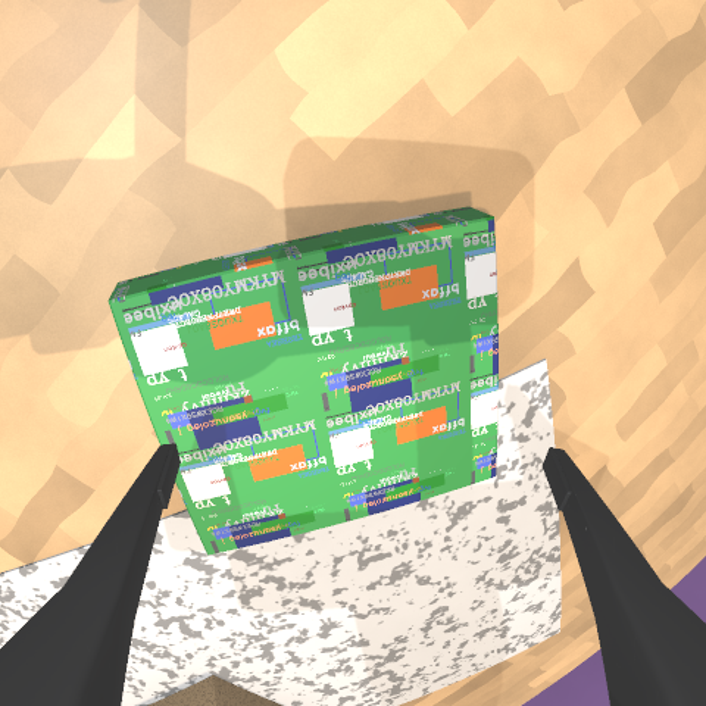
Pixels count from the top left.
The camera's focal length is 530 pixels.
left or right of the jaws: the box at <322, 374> left
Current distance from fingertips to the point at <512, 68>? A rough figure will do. 15 centimetres
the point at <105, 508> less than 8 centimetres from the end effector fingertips no
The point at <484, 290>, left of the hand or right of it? right
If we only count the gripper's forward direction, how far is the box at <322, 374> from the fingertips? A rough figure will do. 5 centimetres
